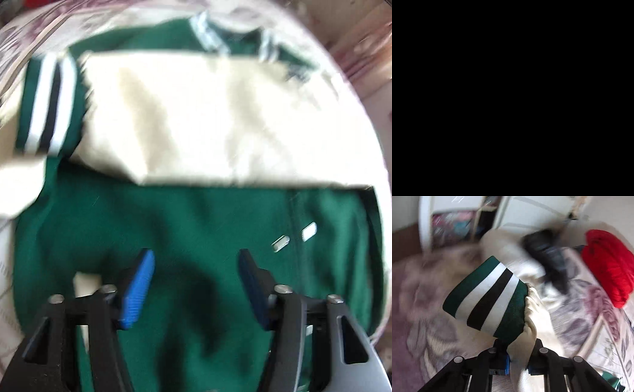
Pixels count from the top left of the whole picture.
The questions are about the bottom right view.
Guess how far the spot at pixel 581,251 is from the lens. Reply in plain English.
Answer:
From the viewpoint of this photo, the spot at pixel 581,251 is 79.9 cm away.
Checking: how far is the spot at pixel 573,320 from the spot at pixel 459,268? Reply in plain English.
Answer:
The vector from the spot at pixel 573,320 to the spot at pixel 459,268 has a length of 38.2 cm.
Say whether the spot at pixel 517,207 sits closer to the lens than the spot at pixel 471,237 does. Yes or no?
Answer:
yes
Depth check: is the spot at pixel 573,320 in front of the spot at pixel 549,372 from the camera's point of view? Yes or no?
Answer:
no
Which is further off, the spot at pixel 459,268 or the spot at pixel 605,294? Reply in plain English.
Answer:
Looking at the spot at pixel 459,268 and the spot at pixel 605,294, the one further back is the spot at pixel 605,294.
